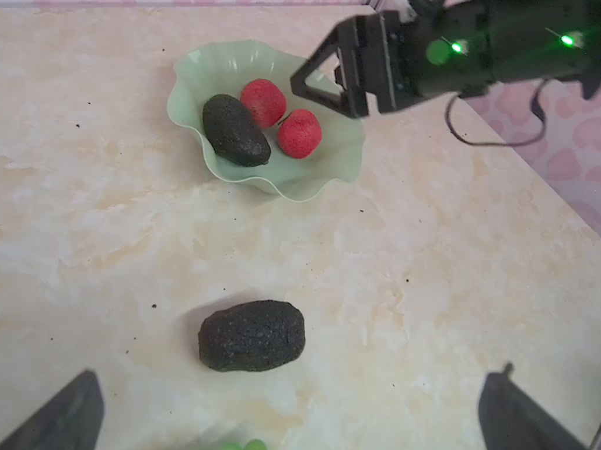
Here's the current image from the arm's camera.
nearest to gripper (the dark avocado at pixel (233,133) | the glossy pale mint-green wavy-rimmed bowl at pixel (217,67)): dark avocado
